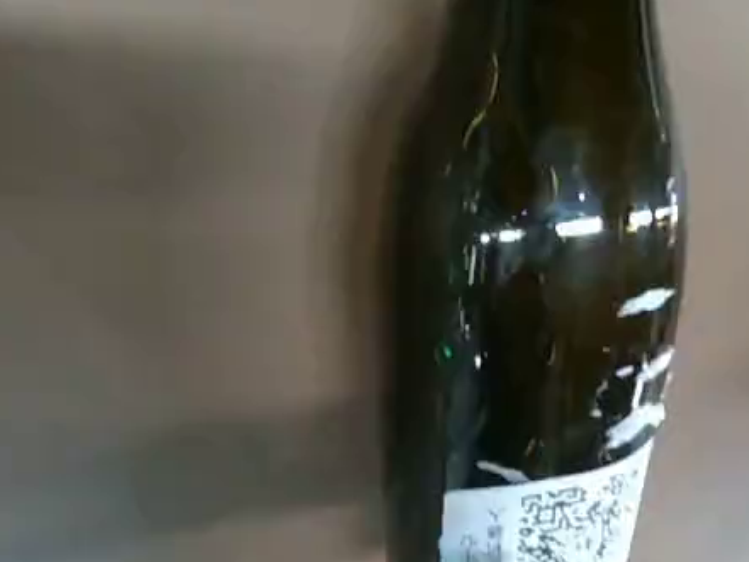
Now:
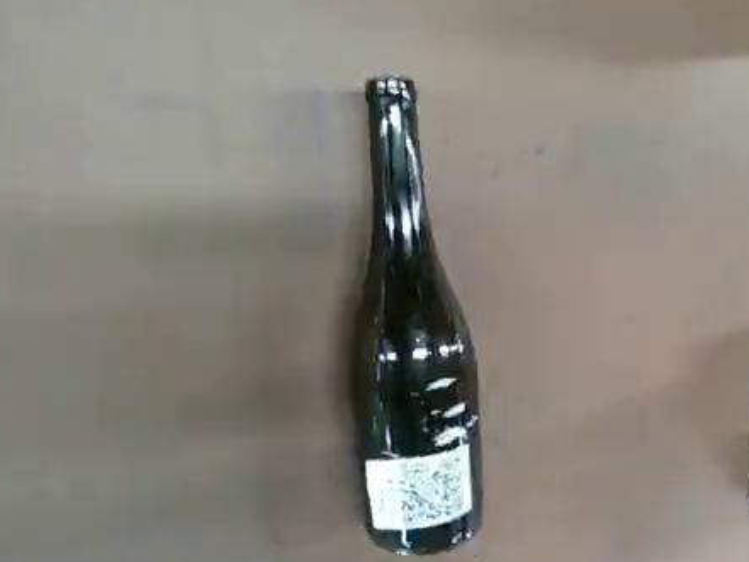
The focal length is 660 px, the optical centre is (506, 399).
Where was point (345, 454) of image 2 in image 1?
[343, 438]
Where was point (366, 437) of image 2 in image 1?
[435, 426]
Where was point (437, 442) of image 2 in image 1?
[611, 440]
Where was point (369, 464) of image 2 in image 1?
[452, 494]
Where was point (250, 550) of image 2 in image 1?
out of view
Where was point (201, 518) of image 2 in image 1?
out of view
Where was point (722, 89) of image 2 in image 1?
out of view
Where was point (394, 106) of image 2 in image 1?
out of view
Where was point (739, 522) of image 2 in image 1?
out of view
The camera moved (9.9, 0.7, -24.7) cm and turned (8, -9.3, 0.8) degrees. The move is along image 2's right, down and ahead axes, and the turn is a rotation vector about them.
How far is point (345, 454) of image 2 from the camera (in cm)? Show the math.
Match in image 1: (343, 438)
Lens distortion: small
With the camera's turn undone = (343, 438) rotated by (-8, 9.3, -0.8) degrees = (453, 531)
Shift in x = 453 − 345 = 108 px
Pixels from centre = 453 − 506 = -53 px
Depth = (focal length × move right − pixels from centre × move ahead) / shift = (660 × 9.9 − (-53) × (-24.7)) / 108 = (6534 − 1309.1) / 108 = 5224.9 / 108 = 48.4 cm
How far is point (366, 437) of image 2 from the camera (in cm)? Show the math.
Match in image 1: (435, 426)
Lens distortion: small
With the camera's turn undone = (435, 426) rotated by (-8, 9.3, -0.8) degrees = (543, 520)
Shift in x = 543 − 366 = 177 px
Pixels from centre = 543 − 506 = 37 px
Depth = (focal length × move right − pixels from centre × move ahead) / shift = (660 × 9.9 − 37 × (-24.7)) / 177 = (6534 − (-913.9)) / 177 = 7447.9 / 177 = 42.1 cm
